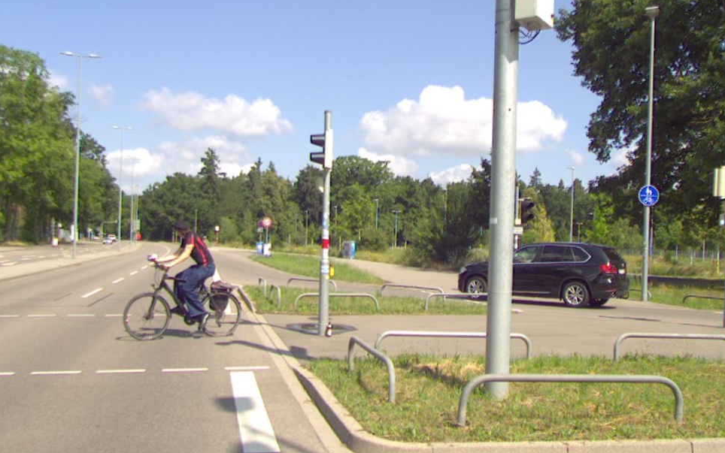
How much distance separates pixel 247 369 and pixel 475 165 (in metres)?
33.3

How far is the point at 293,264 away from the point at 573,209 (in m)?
33.5

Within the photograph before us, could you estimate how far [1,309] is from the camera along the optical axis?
1500cm

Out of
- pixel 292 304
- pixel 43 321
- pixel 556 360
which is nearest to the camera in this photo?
pixel 556 360

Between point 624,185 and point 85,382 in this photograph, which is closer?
point 85,382

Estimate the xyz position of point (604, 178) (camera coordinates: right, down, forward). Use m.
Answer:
(12.14, -2.31, 37.75)

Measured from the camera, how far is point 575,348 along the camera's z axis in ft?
35.2

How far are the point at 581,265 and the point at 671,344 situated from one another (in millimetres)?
8486

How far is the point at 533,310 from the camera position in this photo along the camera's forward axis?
693 inches

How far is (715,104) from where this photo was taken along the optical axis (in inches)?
1012

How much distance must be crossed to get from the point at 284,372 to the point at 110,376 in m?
1.86

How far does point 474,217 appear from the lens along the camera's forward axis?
41.3 metres

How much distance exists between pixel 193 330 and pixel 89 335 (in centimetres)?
161

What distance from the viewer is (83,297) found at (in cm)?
1809

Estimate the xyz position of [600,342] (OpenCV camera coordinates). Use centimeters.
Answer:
(365, 171, 1144)

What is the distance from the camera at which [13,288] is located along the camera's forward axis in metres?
21.1

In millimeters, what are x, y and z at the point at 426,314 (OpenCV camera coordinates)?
(1325, 1778, 15520)

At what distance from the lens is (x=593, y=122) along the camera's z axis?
32.8 meters

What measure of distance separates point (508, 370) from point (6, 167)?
82113 mm

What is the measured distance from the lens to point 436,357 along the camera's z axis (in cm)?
855

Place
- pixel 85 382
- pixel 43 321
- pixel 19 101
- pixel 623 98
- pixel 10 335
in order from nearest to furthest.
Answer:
1. pixel 85 382
2. pixel 10 335
3. pixel 43 321
4. pixel 623 98
5. pixel 19 101

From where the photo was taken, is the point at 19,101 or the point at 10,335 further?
the point at 19,101

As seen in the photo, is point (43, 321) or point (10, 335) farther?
point (43, 321)
